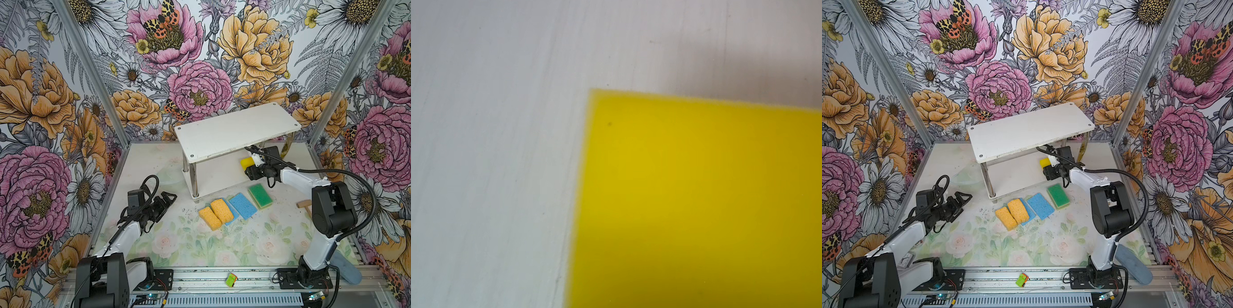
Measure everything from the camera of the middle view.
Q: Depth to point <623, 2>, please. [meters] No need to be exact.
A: Approximately 0.16 meters
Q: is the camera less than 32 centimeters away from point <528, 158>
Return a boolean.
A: True
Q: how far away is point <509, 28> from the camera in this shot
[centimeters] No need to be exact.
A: Approximately 17 centimeters
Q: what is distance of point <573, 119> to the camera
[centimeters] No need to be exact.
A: Approximately 15 centimeters
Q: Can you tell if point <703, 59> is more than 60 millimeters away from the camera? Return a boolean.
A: True
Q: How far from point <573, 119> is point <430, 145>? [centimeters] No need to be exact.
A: Approximately 7 centimeters
